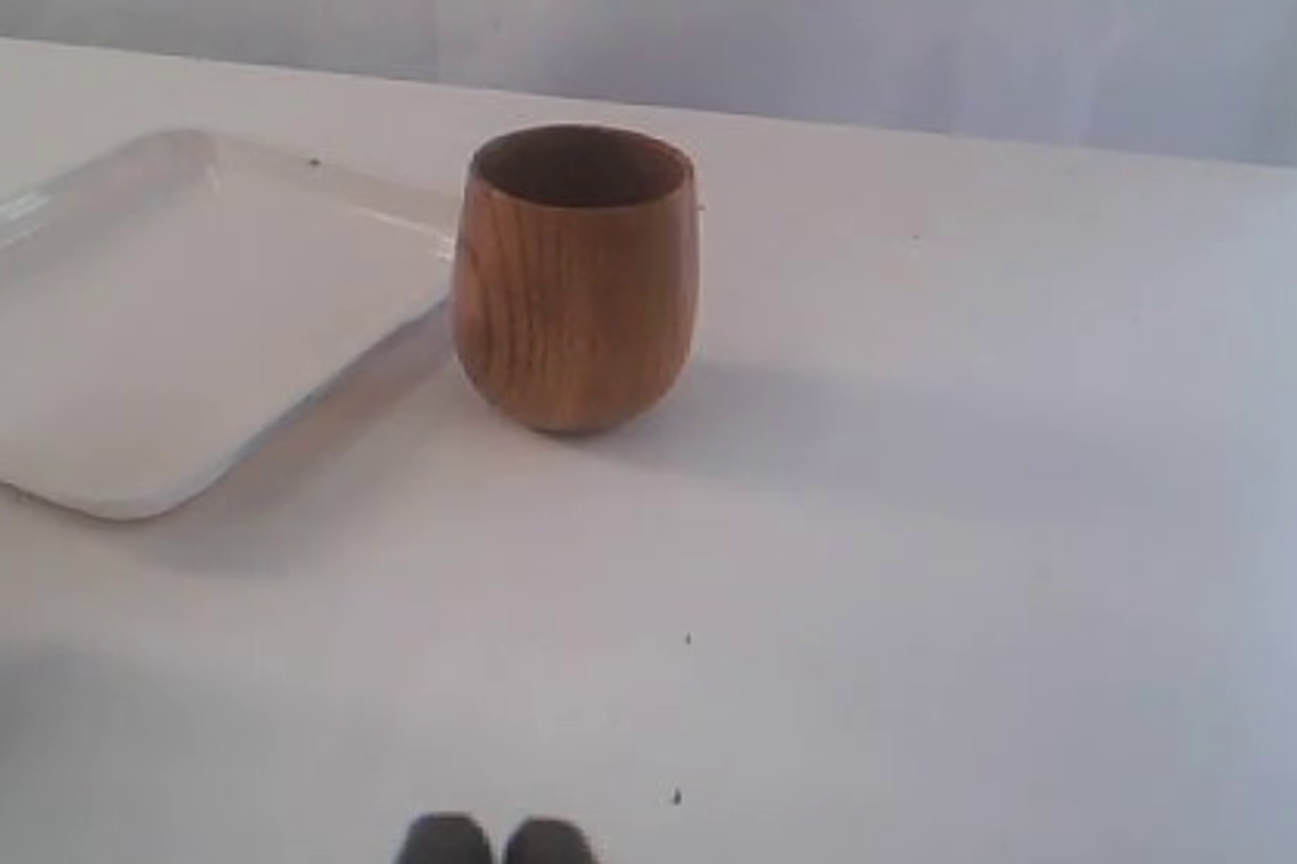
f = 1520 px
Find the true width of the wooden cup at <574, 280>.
0.073 m.
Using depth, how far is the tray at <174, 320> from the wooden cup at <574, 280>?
0.161 m.
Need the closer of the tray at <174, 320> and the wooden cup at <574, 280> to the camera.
The wooden cup.
